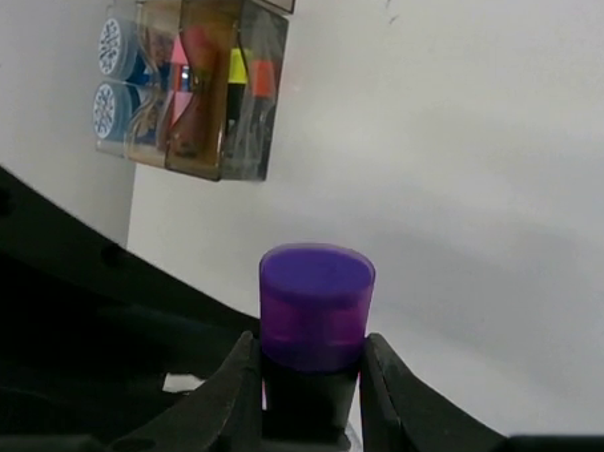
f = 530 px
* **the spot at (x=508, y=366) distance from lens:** 352 mm
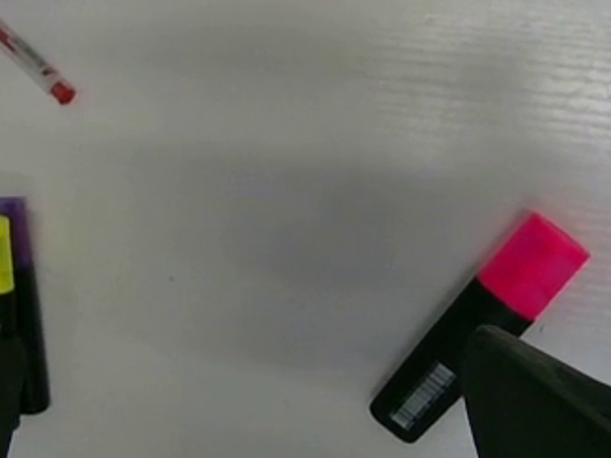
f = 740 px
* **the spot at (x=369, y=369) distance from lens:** 311 mm
